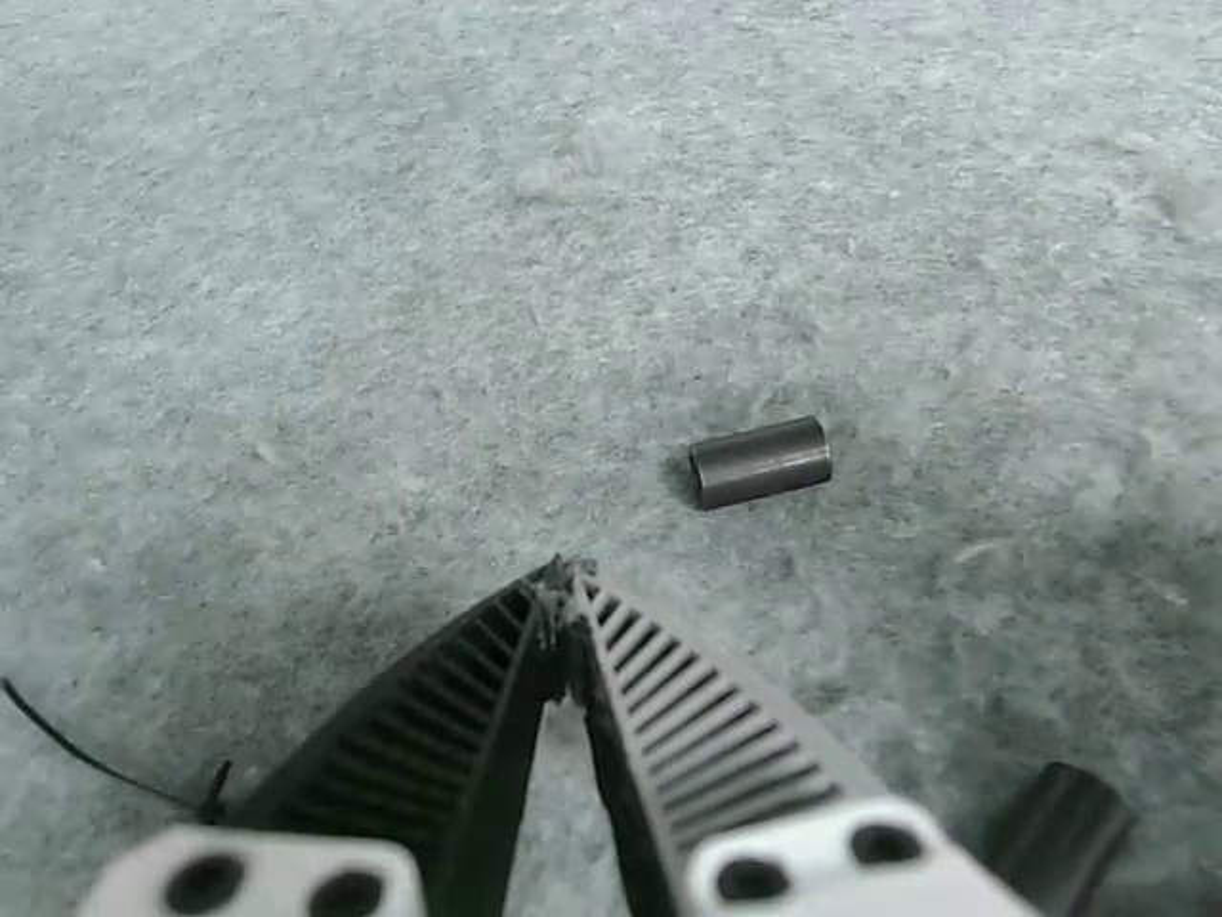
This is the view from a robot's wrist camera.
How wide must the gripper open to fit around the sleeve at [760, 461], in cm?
1.7
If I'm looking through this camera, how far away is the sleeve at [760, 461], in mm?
217
